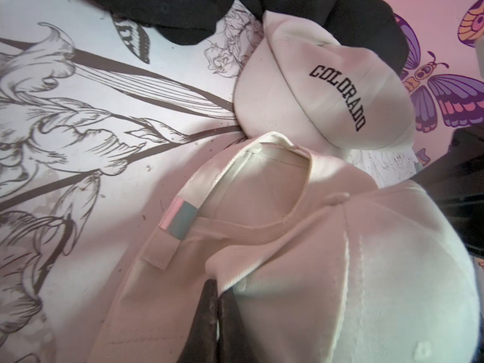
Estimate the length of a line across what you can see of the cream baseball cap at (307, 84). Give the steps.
Physical span ≈ 18.2 cm
Edges: (243, 70), (413, 109)
Span in the image = √((413 − 243)² + (109 − 70)²) = 174 px
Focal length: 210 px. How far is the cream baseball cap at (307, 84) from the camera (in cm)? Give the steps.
Distance = focal length × physical span ÷ span in the image = 210 × 18.2 ÷ 174 = 22.0 cm
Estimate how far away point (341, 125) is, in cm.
21.9
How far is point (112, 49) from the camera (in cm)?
14.9
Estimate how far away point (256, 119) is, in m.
0.200
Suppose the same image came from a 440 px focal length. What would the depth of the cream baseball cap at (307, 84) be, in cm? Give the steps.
Distance = focal length × physical span ÷ span in the image = 440 × 18.2 ÷ 174 = 46.0 cm
